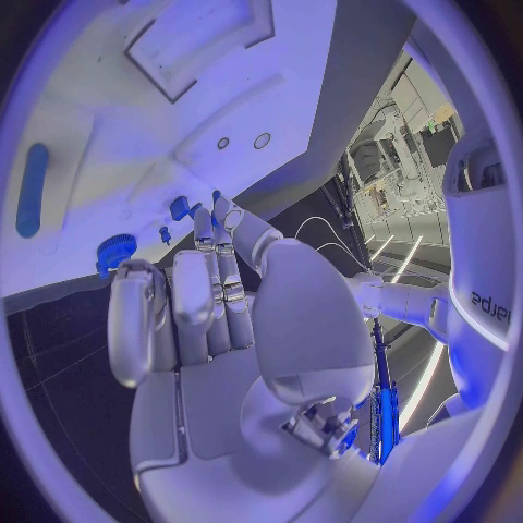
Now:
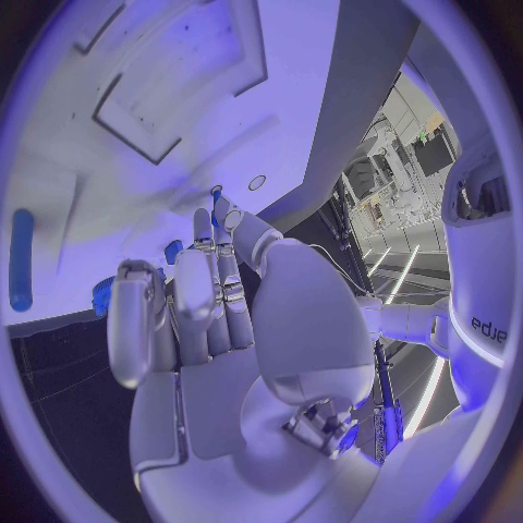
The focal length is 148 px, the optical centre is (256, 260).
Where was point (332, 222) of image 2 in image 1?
[336, 200]
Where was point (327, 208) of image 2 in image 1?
[331, 185]
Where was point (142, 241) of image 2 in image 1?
[148, 194]
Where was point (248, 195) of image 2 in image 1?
[254, 154]
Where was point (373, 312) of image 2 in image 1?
[373, 288]
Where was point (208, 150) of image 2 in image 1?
[218, 101]
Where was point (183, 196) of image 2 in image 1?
[191, 147]
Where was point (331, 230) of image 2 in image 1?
[335, 208]
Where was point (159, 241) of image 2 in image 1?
[165, 196]
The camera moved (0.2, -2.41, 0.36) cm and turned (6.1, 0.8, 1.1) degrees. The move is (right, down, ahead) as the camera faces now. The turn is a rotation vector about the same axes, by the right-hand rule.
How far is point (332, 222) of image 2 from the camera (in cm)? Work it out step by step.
Match in image 1: (336, 200)
Lens distortion: too large to triangulate
Depth by eye ≈ 67.0 cm
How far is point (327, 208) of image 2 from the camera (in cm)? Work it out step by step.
Match in image 1: (331, 185)
Lens distortion: too large to triangulate
Depth by eye ≈ 68.4 cm
